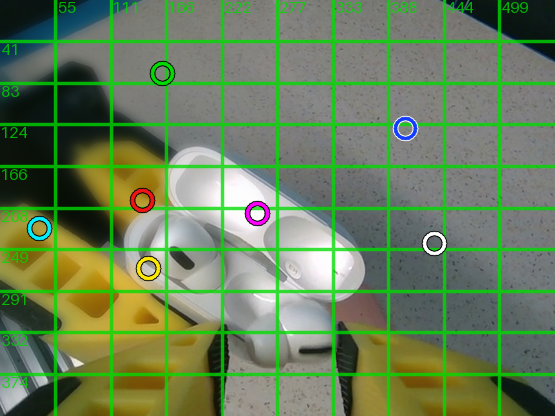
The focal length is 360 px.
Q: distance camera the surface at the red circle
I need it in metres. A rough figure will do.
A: approx. 0.11 m
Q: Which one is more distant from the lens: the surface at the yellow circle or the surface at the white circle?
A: the surface at the white circle
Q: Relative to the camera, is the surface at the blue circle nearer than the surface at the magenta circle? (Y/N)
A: N
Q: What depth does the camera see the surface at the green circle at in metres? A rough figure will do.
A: approx. 0.50 m
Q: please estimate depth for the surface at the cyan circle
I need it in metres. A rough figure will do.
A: approx. 0.10 m
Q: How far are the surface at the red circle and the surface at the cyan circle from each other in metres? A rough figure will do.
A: approx. 0.03 m
